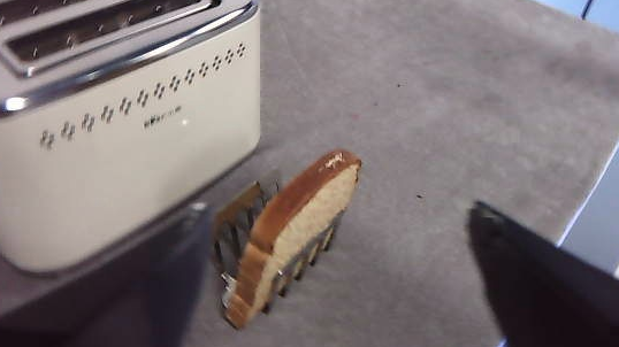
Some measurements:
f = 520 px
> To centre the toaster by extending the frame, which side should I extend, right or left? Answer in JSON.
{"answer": "left"}
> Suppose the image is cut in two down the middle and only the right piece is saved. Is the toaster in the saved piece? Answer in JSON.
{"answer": "no"}
